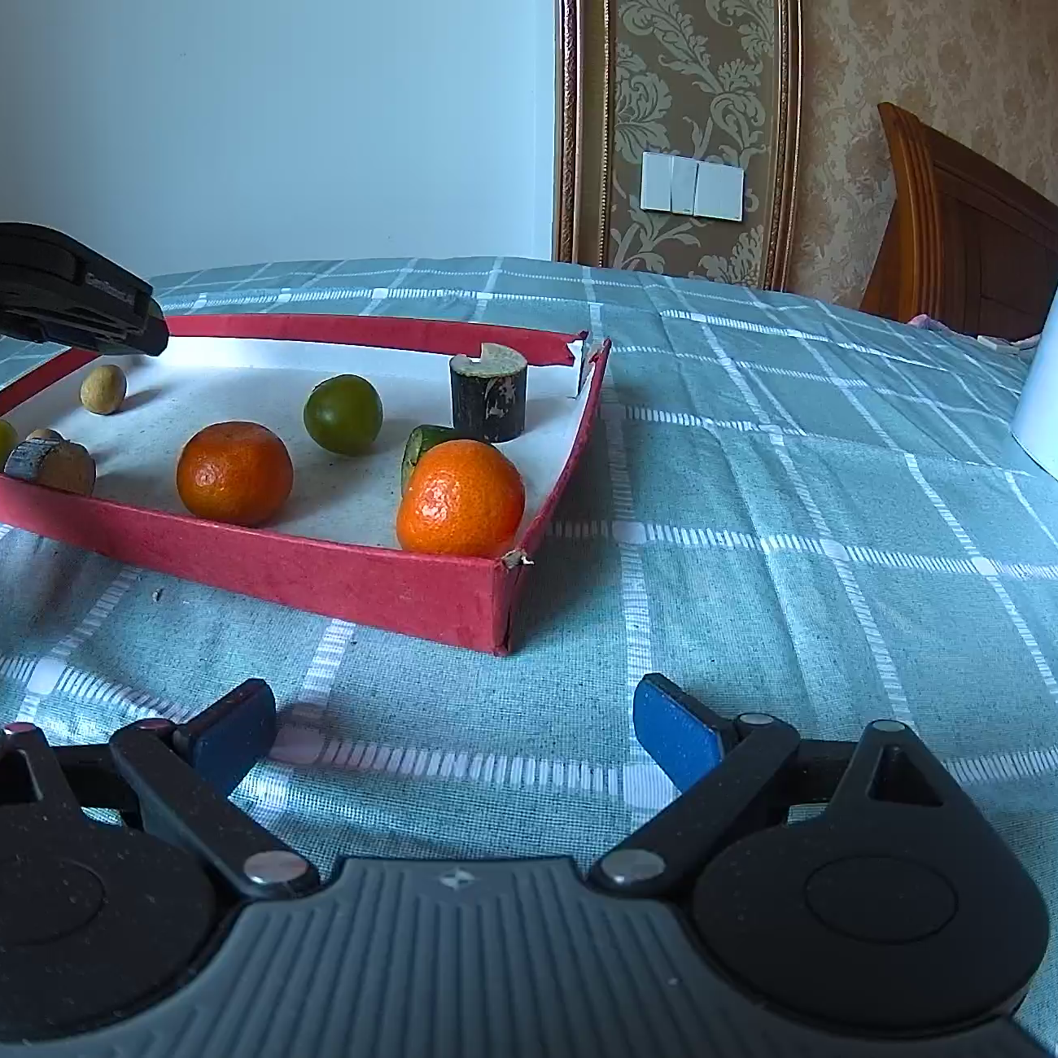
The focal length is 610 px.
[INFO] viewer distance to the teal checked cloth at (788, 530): 22 centimeters
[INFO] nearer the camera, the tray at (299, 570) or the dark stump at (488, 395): the tray
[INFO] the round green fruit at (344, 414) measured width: 3 centimeters
